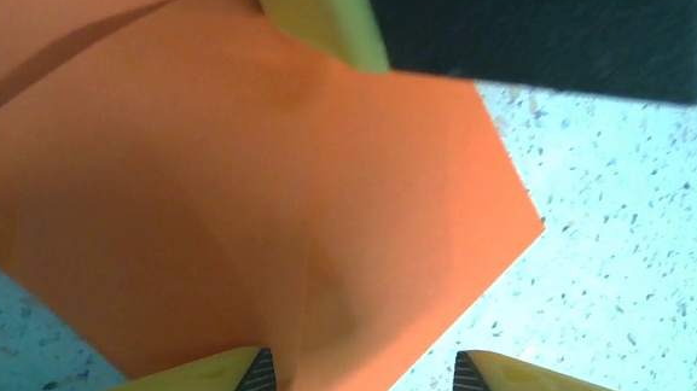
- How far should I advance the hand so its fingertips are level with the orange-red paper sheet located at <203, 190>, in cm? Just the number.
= 1.1
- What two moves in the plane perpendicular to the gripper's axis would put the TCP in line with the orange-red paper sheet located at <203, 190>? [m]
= left: 0.030 / up: 0.034
